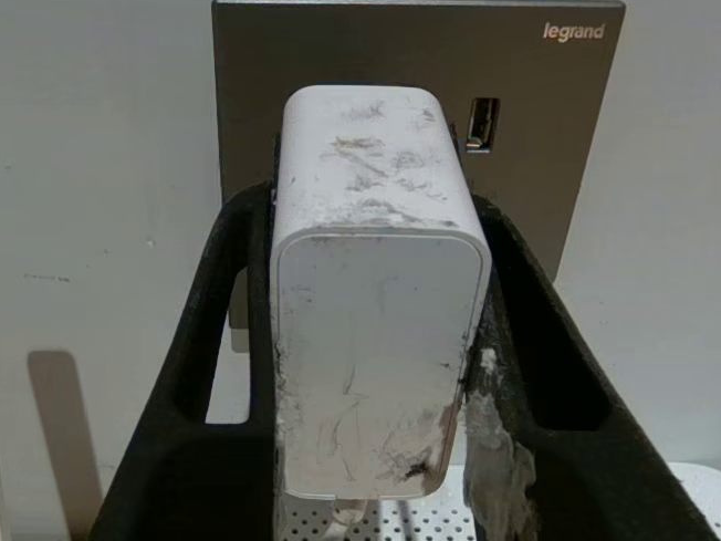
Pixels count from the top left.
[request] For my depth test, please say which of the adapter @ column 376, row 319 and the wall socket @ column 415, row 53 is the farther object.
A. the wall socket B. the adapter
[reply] A.
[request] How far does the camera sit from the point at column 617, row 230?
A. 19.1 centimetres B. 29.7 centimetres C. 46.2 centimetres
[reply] A.
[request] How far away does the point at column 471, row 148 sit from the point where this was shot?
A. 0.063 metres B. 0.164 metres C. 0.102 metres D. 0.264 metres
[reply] B.
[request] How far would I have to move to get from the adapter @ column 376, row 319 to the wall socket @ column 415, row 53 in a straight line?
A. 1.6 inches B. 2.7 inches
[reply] B.
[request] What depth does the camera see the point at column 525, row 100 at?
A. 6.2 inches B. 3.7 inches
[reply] A.
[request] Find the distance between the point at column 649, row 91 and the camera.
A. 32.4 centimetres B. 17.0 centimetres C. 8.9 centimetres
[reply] B.
